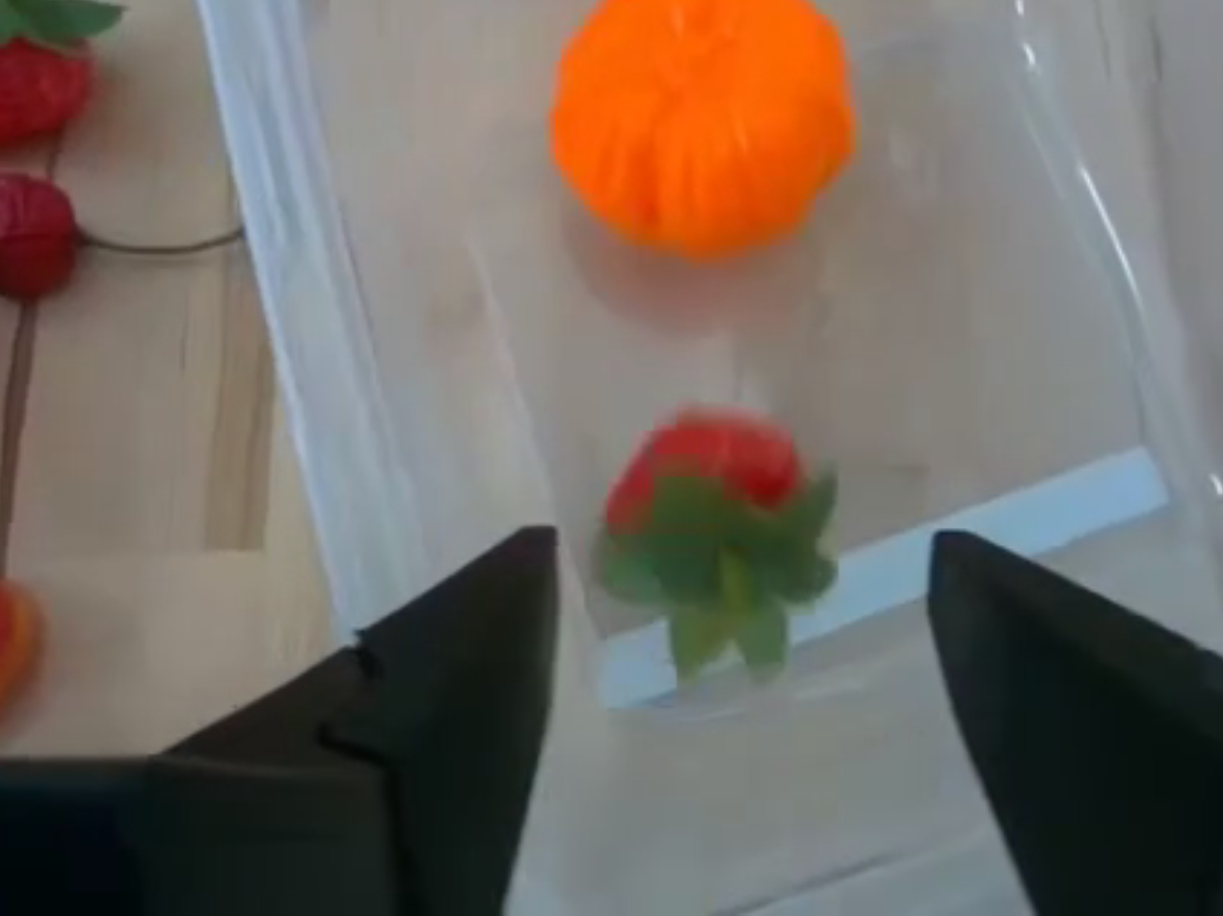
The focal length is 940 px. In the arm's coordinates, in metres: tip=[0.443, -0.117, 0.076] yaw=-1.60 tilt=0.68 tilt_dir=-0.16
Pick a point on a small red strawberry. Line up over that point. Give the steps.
Small red strawberry: pixel (715, 527)
Spot straight below the gripper: (715, 595)
Offset right in the image ≈ 0.001 m
Offset up in the image ≈ 0.010 m
Image right, in the arm's axes = (cos(yaw), sin(yaw)) = (cos(-1.60), sin(-1.60)) = (-0.029, -1.000)
Image up, in the arm's axes = (-sin(yaw), cos(yaw)) = (1.000, -0.029)
Move = offset right × image right + offset up × image up = 0.001 × (-0.029, -1.000) + 0.010 × (1.000, -0.029) = (0.010, -0.001) m
Goal = tip + move = (0.443, -0.117) + (0.010, -0.001) = (0.453, -0.118) m
Distance to move = √(0.010² + (-0.001)²) = 0.010 m
Lined up before the move (within 0.02 m)? 0.010 < 0.02, so yes
